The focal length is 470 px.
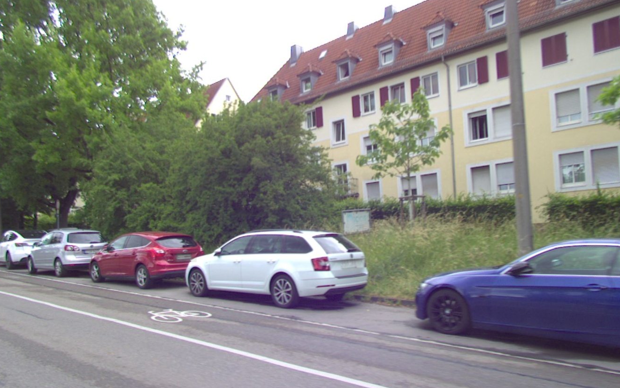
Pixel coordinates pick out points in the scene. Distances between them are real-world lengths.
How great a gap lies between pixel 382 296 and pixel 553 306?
4186 mm

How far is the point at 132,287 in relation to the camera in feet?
39.1

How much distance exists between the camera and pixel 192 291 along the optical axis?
34.0 ft

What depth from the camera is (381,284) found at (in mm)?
10093

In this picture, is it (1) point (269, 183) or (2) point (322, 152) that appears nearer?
(1) point (269, 183)

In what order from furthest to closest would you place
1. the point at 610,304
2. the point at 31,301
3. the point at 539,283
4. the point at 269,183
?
the point at 269,183 → the point at 31,301 → the point at 539,283 → the point at 610,304

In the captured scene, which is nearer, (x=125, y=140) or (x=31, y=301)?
(x=31, y=301)

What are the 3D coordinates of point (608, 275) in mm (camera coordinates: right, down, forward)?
(3406, 910, 5360)

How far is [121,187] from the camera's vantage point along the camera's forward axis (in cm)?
2063

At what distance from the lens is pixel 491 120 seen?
92.3 feet

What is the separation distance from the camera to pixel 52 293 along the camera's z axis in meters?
11.0

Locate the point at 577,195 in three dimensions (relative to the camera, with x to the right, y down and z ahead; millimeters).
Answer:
(12109, 80, 21425)

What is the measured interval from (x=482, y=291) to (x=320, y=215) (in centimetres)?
989

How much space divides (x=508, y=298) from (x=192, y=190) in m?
11.9

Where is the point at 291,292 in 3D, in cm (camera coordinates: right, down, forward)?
(-36, 179, 869)

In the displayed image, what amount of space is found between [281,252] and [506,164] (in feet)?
59.8

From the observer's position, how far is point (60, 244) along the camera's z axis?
51.4 ft

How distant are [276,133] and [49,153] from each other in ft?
43.9

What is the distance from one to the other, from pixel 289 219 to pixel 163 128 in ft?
31.4

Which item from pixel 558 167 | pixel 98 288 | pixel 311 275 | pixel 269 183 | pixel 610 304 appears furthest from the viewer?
pixel 558 167

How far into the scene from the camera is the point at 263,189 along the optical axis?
49.8ft

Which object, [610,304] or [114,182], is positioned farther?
[114,182]

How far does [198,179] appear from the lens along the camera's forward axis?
15133mm
